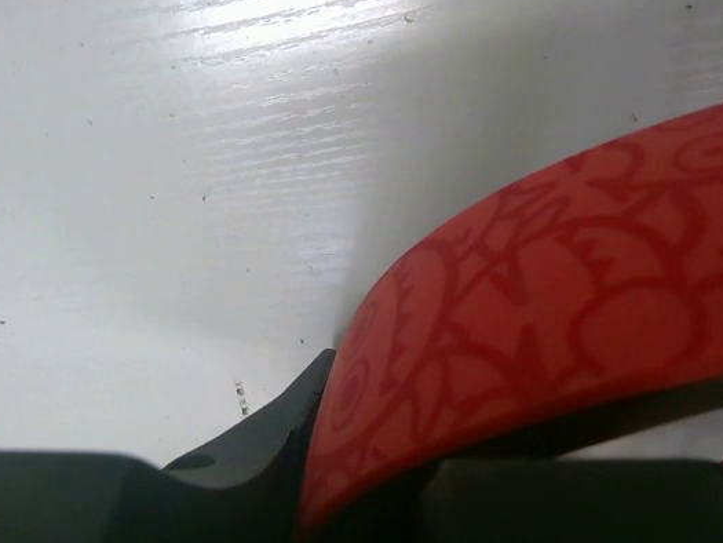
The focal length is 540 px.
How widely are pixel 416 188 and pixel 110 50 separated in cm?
7.1

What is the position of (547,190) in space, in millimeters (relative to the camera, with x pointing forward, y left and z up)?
(75, -26, 11)

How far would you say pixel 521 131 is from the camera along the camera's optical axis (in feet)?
0.36

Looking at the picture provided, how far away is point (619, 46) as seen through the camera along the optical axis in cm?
9.8

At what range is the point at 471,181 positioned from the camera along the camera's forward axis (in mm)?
117

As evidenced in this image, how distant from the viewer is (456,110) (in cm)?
11.0

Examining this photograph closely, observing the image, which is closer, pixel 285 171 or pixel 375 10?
pixel 375 10

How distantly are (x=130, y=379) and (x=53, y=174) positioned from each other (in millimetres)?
71

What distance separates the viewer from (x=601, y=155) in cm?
7.3

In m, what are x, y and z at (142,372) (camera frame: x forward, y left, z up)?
(0.172, 0.070, -0.032)

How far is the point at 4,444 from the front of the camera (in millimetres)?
212

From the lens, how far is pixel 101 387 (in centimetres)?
18.1

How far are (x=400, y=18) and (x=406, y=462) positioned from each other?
8.0cm

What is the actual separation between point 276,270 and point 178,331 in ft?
0.13

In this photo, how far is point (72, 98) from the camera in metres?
0.12

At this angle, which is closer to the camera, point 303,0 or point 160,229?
point 303,0

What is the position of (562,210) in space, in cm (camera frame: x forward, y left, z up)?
(7.0, -2.6, 0.8)

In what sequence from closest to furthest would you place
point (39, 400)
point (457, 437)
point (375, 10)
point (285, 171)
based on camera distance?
point (457, 437)
point (375, 10)
point (285, 171)
point (39, 400)

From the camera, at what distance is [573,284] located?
61 millimetres

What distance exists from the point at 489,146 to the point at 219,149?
0.06 m

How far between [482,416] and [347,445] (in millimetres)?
24

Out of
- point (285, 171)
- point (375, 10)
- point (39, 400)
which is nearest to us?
point (375, 10)

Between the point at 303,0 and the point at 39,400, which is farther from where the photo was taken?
the point at 39,400
